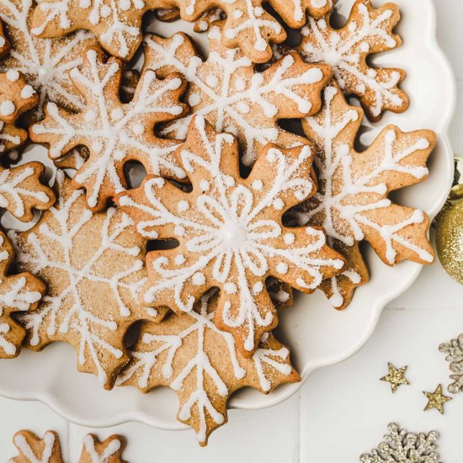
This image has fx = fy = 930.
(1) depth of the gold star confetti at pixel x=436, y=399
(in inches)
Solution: Relative to the camera, the gold star confetti at pixel x=436, y=399 sits at a depth of 14.8 in.
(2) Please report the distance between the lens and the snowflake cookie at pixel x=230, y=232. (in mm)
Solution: Looking through the camera, the snowflake cookie at pixel x=230, y=232 is about 329 mm away.
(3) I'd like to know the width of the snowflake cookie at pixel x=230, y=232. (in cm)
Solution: The snowflake cookie at pixel x=230, y=232 measures 7.2 cm across.
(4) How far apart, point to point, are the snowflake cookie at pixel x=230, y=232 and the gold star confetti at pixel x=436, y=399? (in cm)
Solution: The direct distance between the snowflake cookie at pixel x=230, y=232 and the gold star confetti at pixel x=436, y=399 works out to 11.7 cm.
